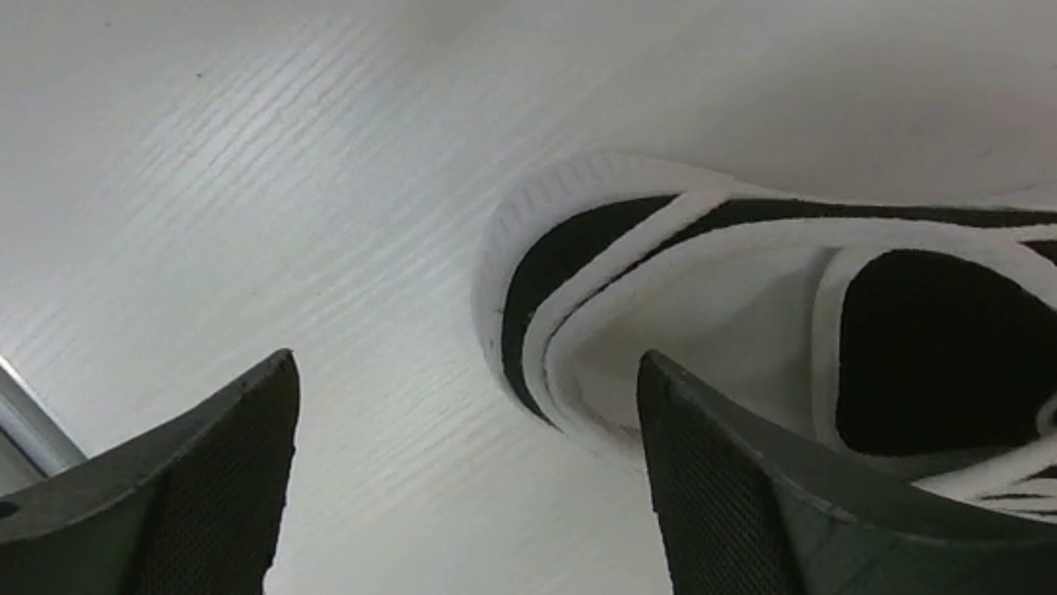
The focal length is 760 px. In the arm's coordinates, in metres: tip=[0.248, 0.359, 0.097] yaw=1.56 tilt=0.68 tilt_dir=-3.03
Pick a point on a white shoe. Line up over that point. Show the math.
White shoe: at (920, 339)
Going straight down, the gripper lands at: (492, 278)
Gap right in the picture ≈ 0.112 m
Gap up in the picture ≈ -0.007 m
Picture right, in the arm's axes = (cos(yaw), sin(yaw)) = (cos(1.56), sin(1.56)) = (0.011, 1.000)
Picture up, in the arm's axes = (-sin(yaw), cos(yaw)) = (-1.000, 0.011)
Move = gap right * picture right + gap up * picture up = 0.112 * (0.011, 1.000) + (-0.007) * (-1.000, 0.011) = (0.008, 0.112) m
Target = tip + move = (0.248, 0.359) + (0.008, 0.112) = (0.256, 0.471) m
Distance to move = sqrt(0.008^2 + 0.112^2) = 0.112 m
Already lined up (within 0.02 m)? 0.112 >= 0.02, so no
